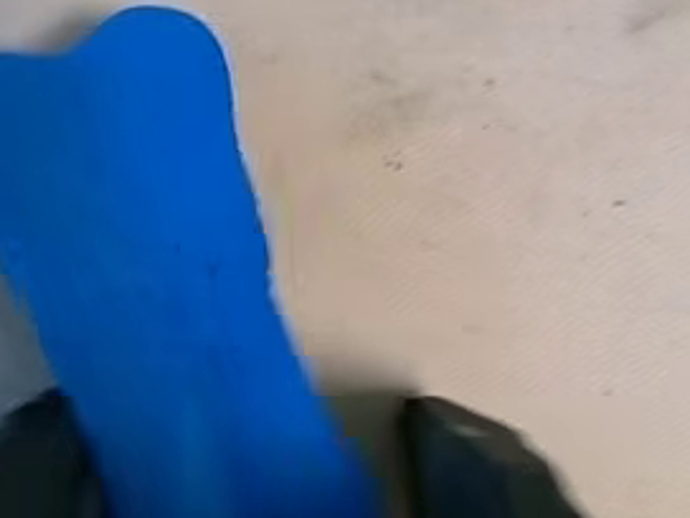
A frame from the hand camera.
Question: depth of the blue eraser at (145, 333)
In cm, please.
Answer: 11.2 cm.

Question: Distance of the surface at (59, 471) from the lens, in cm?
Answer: 9.8 cm.

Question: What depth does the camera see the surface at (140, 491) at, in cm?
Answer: 11.3 cm.

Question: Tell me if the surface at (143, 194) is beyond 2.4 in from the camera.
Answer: Yep.

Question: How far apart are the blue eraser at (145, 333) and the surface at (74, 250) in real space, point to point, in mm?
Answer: 12 mm.

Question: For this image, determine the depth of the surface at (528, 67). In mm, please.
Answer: 141 mm.

